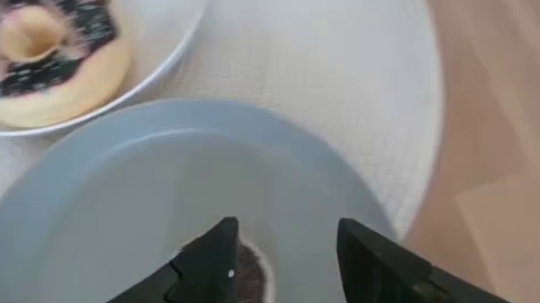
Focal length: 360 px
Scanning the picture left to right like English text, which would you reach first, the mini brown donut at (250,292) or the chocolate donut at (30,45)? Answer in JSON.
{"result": "the chocolate donut"}

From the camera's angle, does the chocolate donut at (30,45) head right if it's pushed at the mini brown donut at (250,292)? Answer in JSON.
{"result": "yes"}

